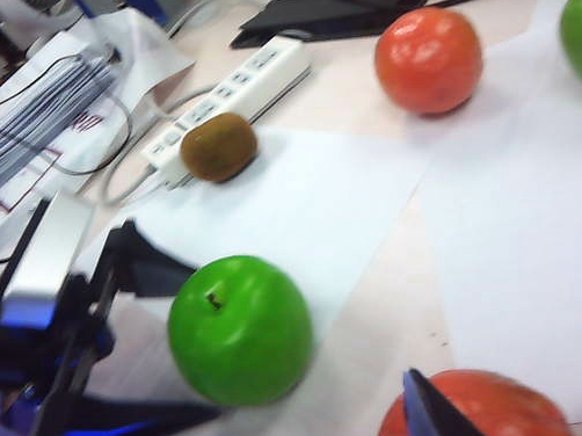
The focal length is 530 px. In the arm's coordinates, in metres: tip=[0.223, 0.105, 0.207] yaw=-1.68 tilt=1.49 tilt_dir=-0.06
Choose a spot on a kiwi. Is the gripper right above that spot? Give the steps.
Kiwi: at (218, 145)
Where the gripper would land: below the image
Offset right in the image: about -0.104 m
Offset up in the image: about 0.329 m
Image right, in the arm's axes = (cos(yaw), sin(yaw)) = (cos(-1.68), sin(-1.68)) = (-0.109, -0.994)
Image up, in the arm's axes = (-sin(yaw), cos(yaw)) = (0.994, -0.109)
Move = offset right * image right + offset up * image up = -0.104 * (-0.109, -0.994) + 0.329 * (0.994, -0.109) = (0.338, 0.068) m
Target = tip + move = (0.223, 0.105) + (0.338, 0.068) = (0.561, 0.173) m
Length of the move = sqrt(0.338^2 + 0.068^2) = 0.345 m
Lined up (within 0.02 m)? 0.345 >= 0.02, so no
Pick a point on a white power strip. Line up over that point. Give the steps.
White power strip: at (227, 101)
Where the gripper would land: below the image
Offset right in the image: about -0.101 m
Offset up in the image: about 0.408 m
Image right, in the arm's axes = (cos(yaw), sin(yaw)) = (cos(-1.68), sin(-1.68)) = (-0.109, -0.994)
Image up, in the arm's axes = (-sin(yaw), cos(yaw)) = (0.994, -0.109)
Move = offset right * image right + offset up * image up = -0.101 * (-0.109, -0.994) + 0.408 * (0.994, -0.109) = (0.417, 0.056) m
Target = tip + move = (0.223, 0.105) + (0.417, 0.056) = (0.640, 0.161) m
Length of the move = sqrt(0.417^2 + 0.056^2) = 0.421 m
Lined up to begin with (within 0.02 m)? 0.421 >= 0.02, so no
